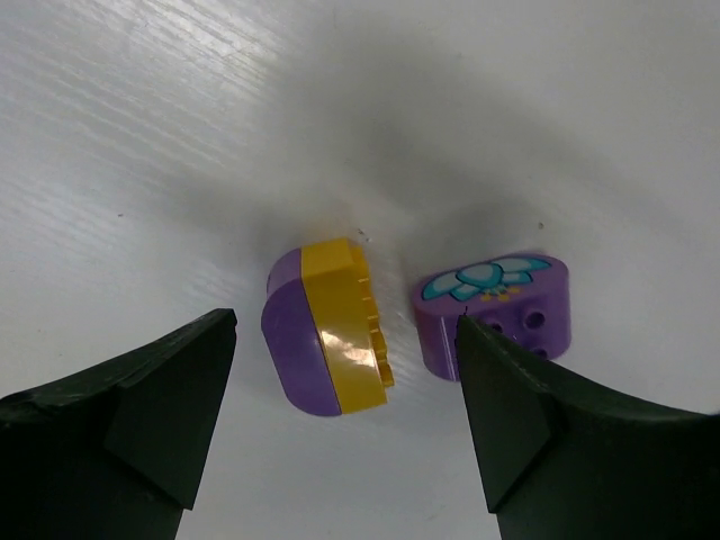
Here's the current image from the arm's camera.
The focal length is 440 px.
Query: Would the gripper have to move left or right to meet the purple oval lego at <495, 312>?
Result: Right
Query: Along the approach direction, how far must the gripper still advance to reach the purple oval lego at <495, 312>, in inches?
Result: Roughly 0.4 in
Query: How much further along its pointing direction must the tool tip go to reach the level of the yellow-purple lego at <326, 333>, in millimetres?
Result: Roughly 6 mm
